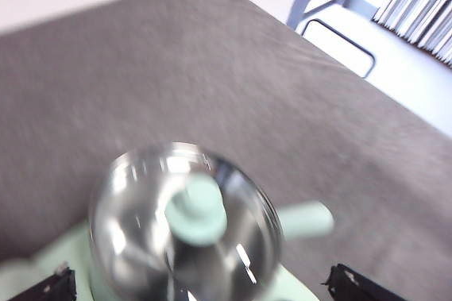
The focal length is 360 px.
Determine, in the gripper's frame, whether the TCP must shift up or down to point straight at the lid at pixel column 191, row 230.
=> down
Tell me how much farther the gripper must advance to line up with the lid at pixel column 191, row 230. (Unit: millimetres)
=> 135
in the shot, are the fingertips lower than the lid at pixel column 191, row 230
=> yes
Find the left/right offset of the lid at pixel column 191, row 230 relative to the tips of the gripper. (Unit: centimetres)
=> left by 1.1
